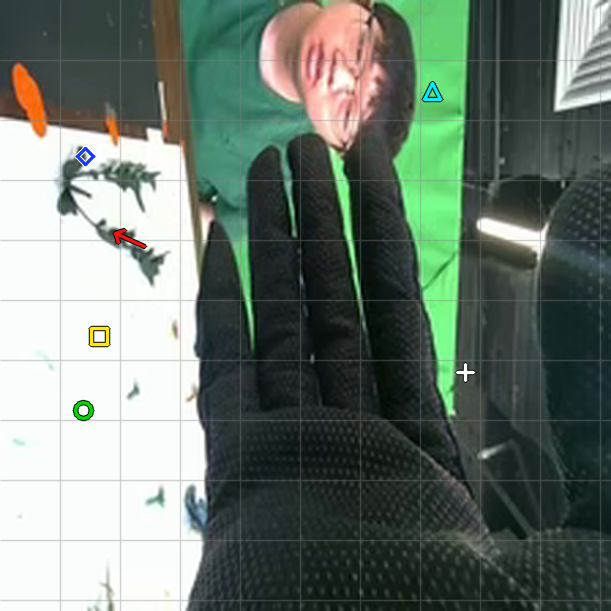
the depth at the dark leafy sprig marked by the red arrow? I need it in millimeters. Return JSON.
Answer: {"result_mm": 242}
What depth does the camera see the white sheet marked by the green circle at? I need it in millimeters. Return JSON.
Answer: {"result_mm": 191}
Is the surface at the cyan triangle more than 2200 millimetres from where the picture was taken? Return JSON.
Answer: {"result": false}
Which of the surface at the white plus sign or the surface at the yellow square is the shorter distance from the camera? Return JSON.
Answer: {"result": "surface at the yellow square"}
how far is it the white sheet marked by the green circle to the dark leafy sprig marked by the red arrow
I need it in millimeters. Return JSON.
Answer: {"result_mm": 87}
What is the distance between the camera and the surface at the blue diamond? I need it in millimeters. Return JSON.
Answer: {"result_mm": 209}
